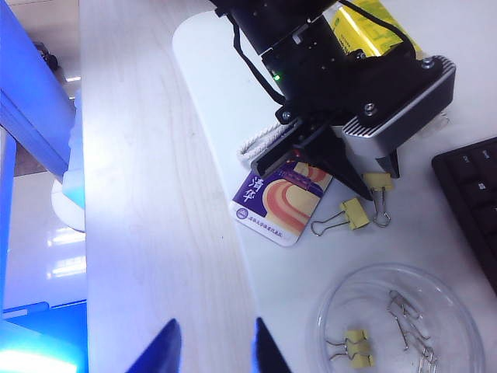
- The keyboard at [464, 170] left of the gripper? Reply YES or NO.
- NO
- From the tips of the fingers, how far forward along the approach axis is the keyboard?
- 219 mm
